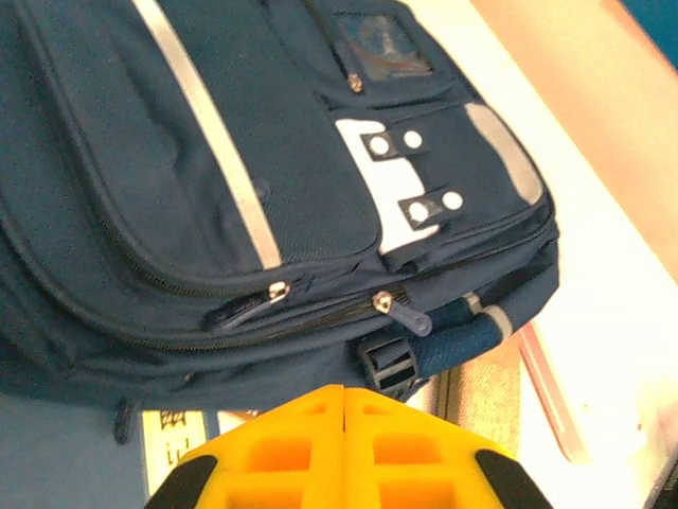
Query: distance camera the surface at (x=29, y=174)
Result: 0.182 m
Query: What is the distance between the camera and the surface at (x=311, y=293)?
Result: 0.227 m
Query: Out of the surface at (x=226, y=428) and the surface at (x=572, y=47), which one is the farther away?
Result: the surface at (x=572, y=47)
